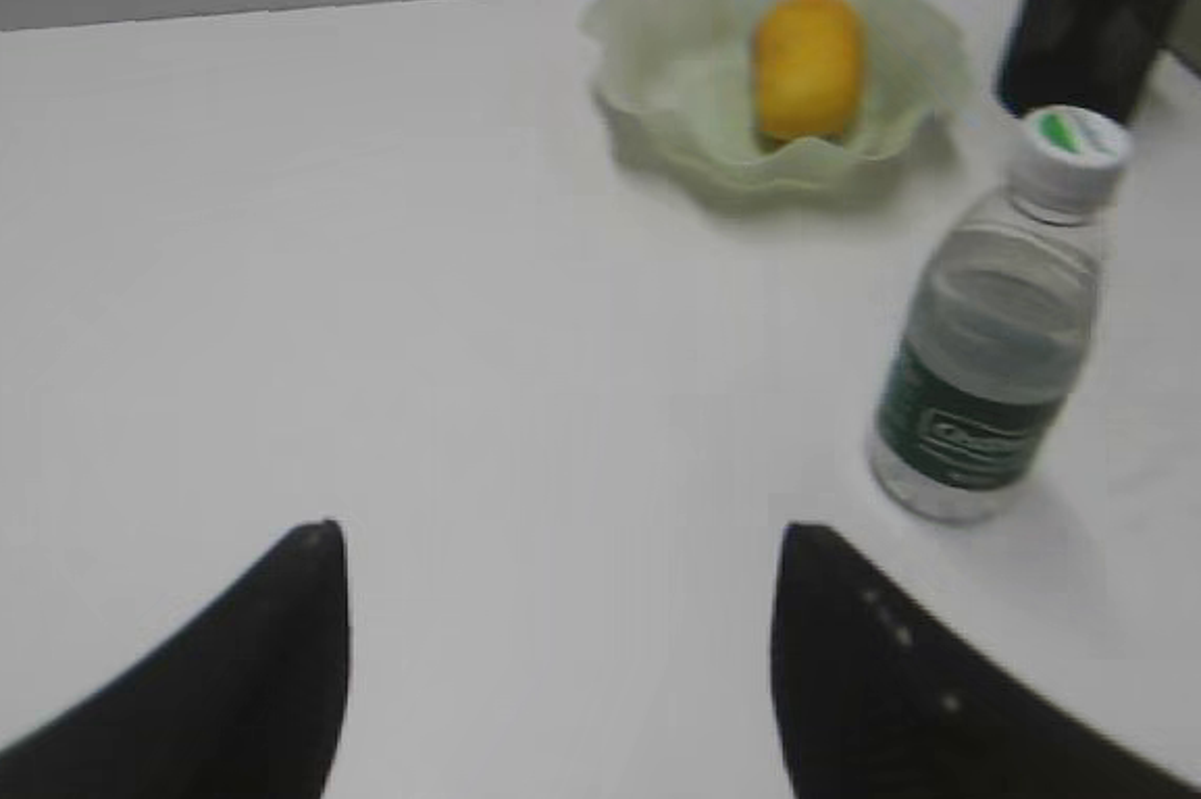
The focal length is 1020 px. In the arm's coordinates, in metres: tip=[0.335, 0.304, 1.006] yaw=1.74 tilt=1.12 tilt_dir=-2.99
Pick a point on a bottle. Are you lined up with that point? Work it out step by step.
Bottle: at (1004, 306)
Where the gripper would land if lowered straight down: below the picture
Gap right in the picture ≈ 0.153 m
Gap up in the picture ≈ 0.179 m
Picture right, in the arm's axes = (cos(yaw), sin(yaw)) = (cos(1.74), sin(1.74)) = (-0.168, 0.986)
Picture up, in the arm's axes = (-sin(yaw), cos(yaw)) = (-0.986, -0.168)
Move = gap right × picture right + gap up × picture up = 0.153 × (-0.168, 0.986) + 0.179 × (-0.986, -0.168) = (-0.202, 0.121) m
Goal = tip + move = (0.335, 0.304) + (-0.202, 0.121) = (0.133, 0.425) m
Length of the move = √((-0.202)² + 0.121²) = 0.235 m
Lined up (within 0.02 m)? 0.235 ≥ 0.02, so no
